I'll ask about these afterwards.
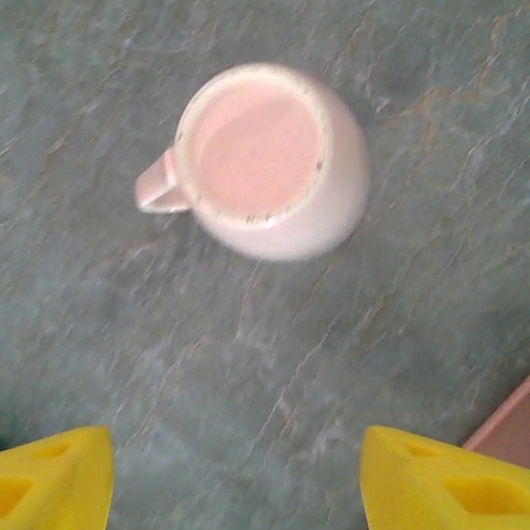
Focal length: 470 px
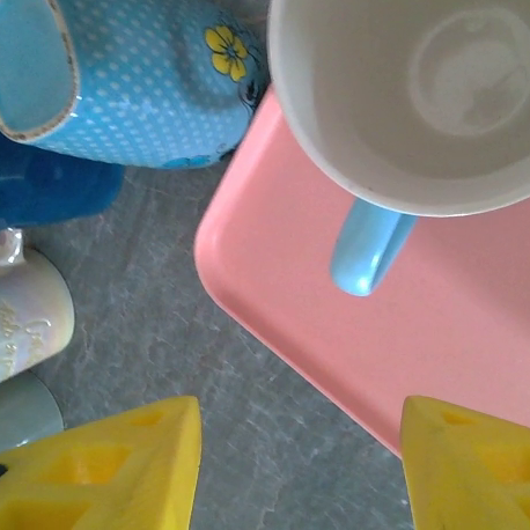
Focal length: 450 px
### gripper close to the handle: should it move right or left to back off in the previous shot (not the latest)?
Right

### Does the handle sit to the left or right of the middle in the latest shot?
Right

